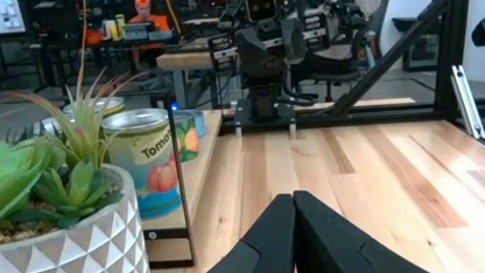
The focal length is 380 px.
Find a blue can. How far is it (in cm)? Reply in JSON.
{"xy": [141, 149], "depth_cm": 35.9}
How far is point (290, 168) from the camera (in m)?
0.590
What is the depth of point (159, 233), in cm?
36.9
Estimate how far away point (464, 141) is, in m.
0.644
